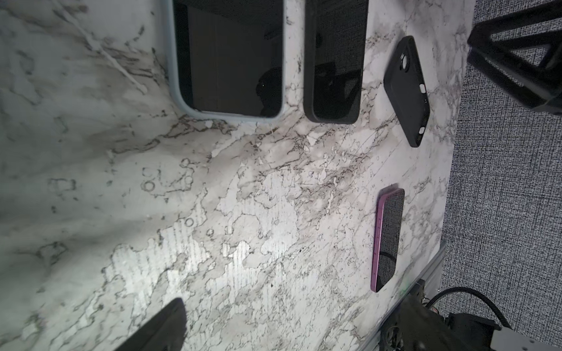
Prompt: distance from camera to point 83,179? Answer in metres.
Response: Approximately 0.107 m.

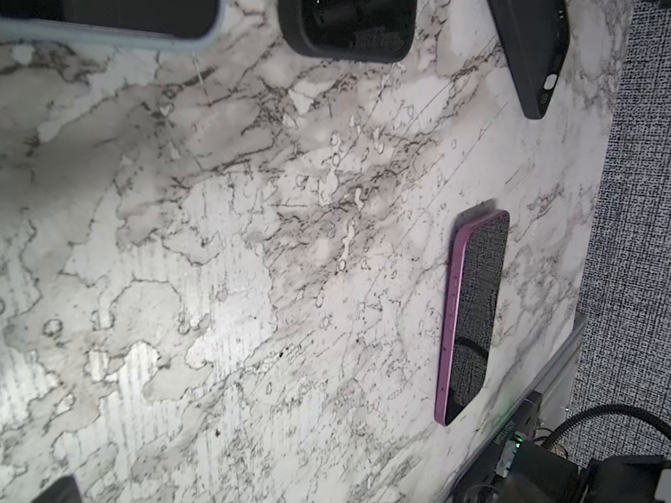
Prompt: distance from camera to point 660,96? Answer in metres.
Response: Approximately 0.588 m.

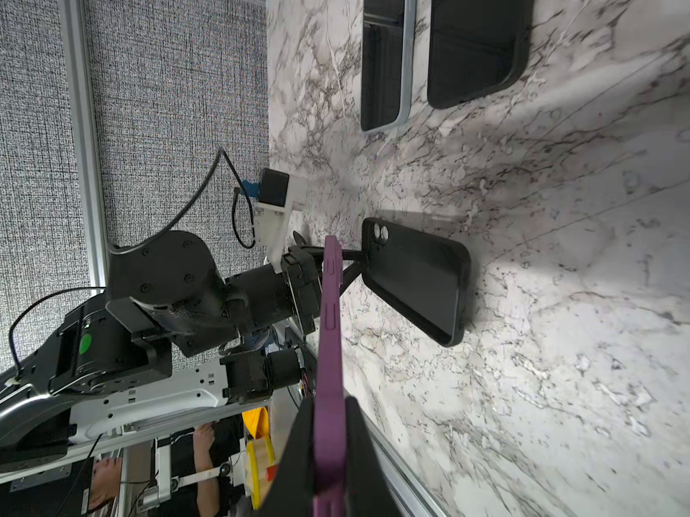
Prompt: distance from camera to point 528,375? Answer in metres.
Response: Approximately 0.189 m.

